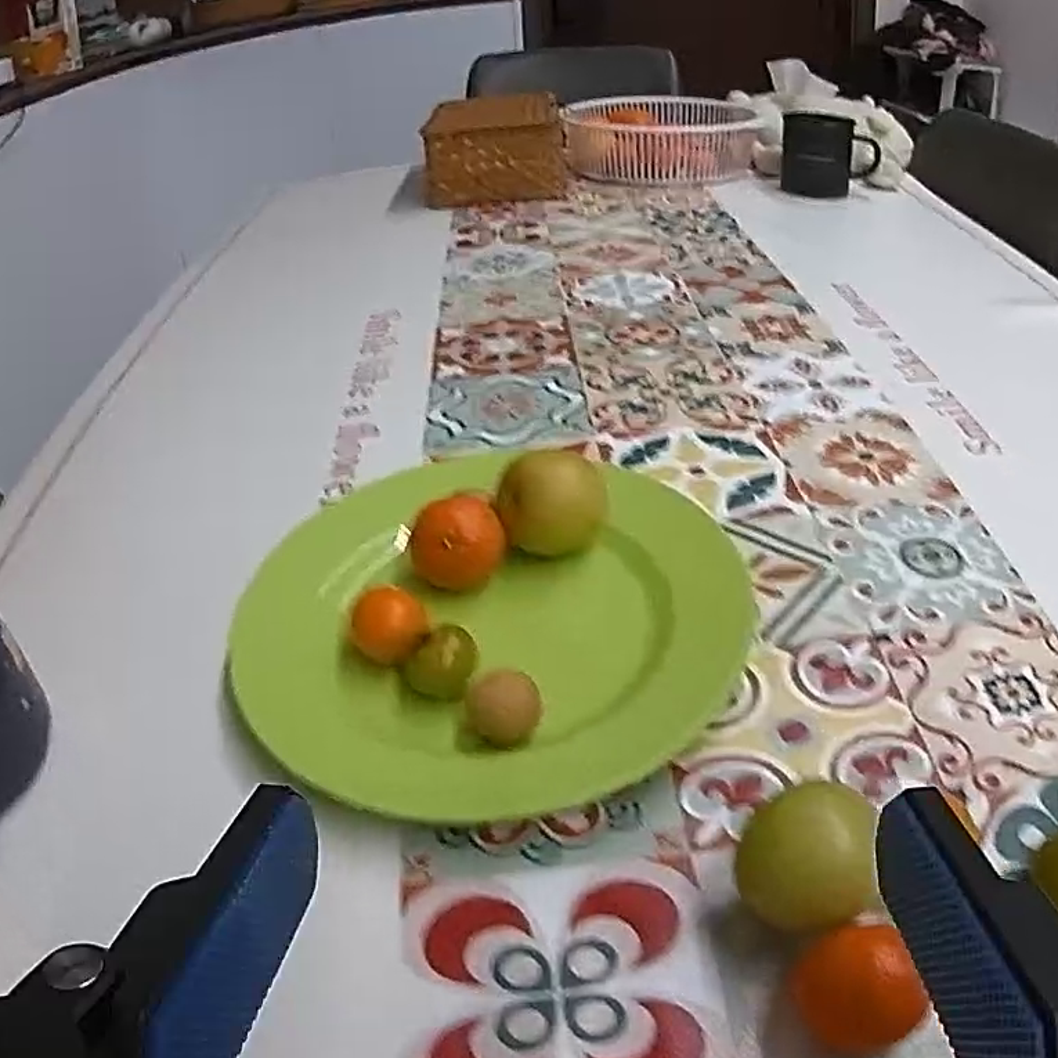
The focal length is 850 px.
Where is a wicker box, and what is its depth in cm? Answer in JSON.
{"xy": [497, 152], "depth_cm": 84.5}
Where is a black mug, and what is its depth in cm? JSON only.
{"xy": [822, 152], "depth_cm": 85.4}
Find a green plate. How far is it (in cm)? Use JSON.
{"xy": [649, 629], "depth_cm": 35.0}
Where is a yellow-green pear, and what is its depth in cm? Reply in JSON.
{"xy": [555, 501], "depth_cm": 36.3}
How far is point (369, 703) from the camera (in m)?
0.323
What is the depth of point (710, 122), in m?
1.013
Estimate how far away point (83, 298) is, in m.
1.312
